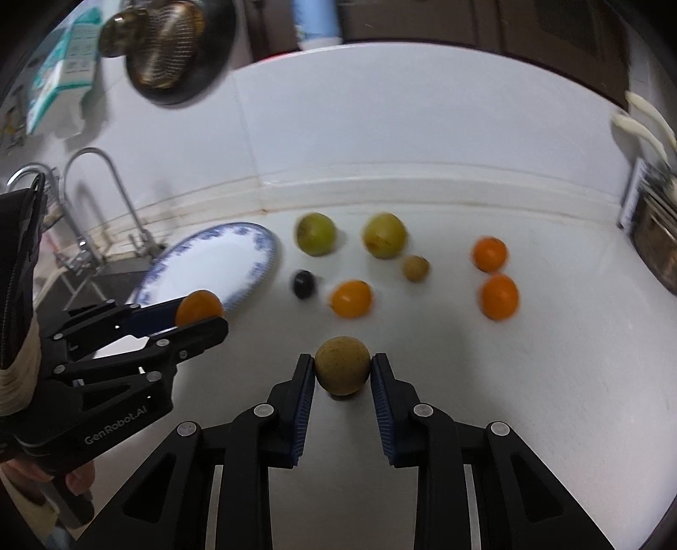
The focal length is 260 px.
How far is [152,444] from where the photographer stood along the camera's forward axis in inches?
6.00

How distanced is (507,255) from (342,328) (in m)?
0.187

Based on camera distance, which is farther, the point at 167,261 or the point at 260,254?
the point at 167,261

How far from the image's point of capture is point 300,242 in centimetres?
28.6

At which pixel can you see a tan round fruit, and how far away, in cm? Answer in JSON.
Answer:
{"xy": [342, 370], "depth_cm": 10.8}

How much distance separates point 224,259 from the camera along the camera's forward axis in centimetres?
31.8

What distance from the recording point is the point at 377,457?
0.145 meters

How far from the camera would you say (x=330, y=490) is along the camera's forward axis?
13.1 cm

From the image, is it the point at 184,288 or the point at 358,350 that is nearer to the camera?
the point at 358,350

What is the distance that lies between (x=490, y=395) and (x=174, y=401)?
0.861ft

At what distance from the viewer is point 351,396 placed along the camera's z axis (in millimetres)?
180

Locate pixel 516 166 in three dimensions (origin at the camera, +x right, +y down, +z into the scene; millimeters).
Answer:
(269, -193, 302)

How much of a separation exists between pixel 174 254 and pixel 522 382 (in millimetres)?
458

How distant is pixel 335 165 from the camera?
35.4cm

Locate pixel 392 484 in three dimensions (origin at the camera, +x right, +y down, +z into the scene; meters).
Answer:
(0.032, 0.122, 0.130)

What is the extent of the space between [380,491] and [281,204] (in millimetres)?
396

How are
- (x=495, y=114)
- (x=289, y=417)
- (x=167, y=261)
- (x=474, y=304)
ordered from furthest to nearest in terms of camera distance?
(x=167, y=261) > (x=495, y=114) > (x=474, y=304) > (x=289, y=417)

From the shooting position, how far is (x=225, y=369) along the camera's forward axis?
0.206 meters
